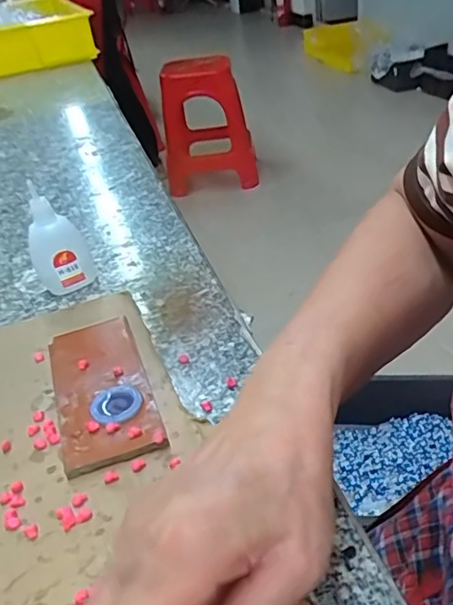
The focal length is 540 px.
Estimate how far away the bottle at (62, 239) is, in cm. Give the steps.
Endpoints: (26, 180), (80, 289)
Physical size: about 9.9 cm
Size in the image = sqrt((80 - 26)^2 + (289 - 180)^2) = 122 px
Distance from the camera = focal length * physical size / size in the image = 540 * 9.9 / 122 = 43.8 cm
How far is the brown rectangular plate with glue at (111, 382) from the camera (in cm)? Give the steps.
Endpoints: (75, 330), (118, 462)
Physical size: about 9.2 cm
Size in the image = sqrt((118 - 75)^2 + (462 - 330)^2) = 139 px
Distance from the camera = focal length * physical size / size in the image = 540 * 9.2 / 139 = 35.7 cm
